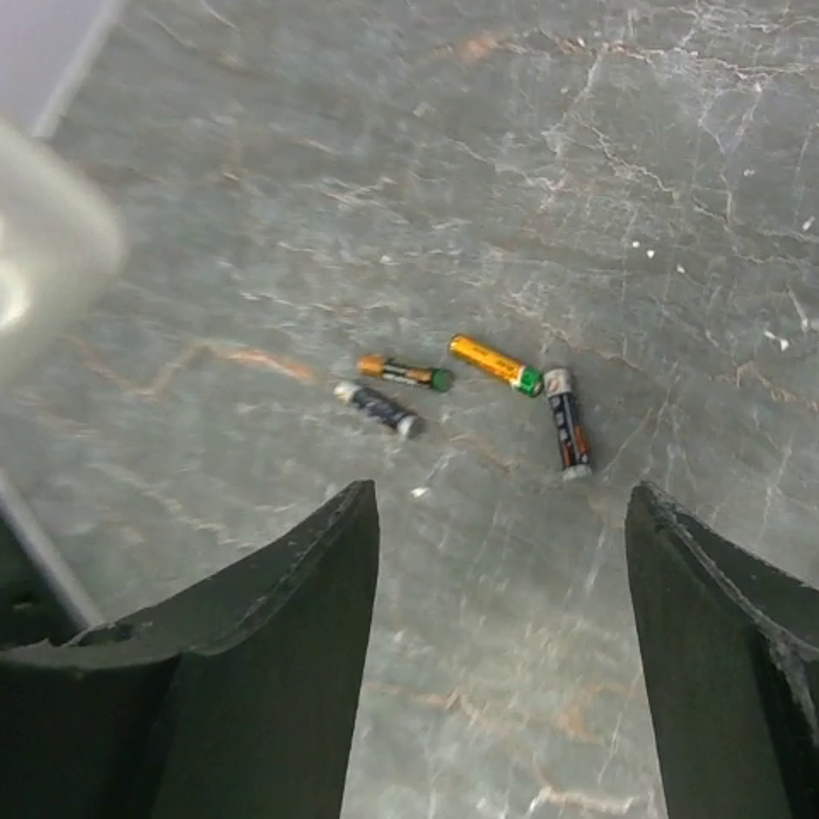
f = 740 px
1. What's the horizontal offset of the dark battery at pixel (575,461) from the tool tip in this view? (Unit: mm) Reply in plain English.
Laterally, the dark battery at pixel (575,461) lies away from the gripper tips by 25 mm to the right.
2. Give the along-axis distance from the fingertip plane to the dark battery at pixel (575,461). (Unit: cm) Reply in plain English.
Moving straight along its axis, the tool tip reaches the level of the dark battery at pixel (575,461) after 7.4 cm.
